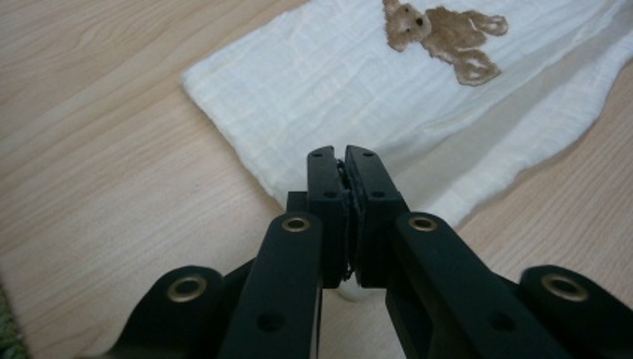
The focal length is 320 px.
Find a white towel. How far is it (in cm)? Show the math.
Location: (336, 74)
Edges: (205, 112), (597, 112)
Apparent size = 597 − 205 = 392 px
Real size ≈ 20.6 cm
Distance = focal length × real size ÷ apparent size = 320 × 20.6 ÷ 392 = 16.8 cm
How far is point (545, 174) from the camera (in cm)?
15.0
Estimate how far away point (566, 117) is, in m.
0.168
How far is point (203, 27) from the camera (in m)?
0.194
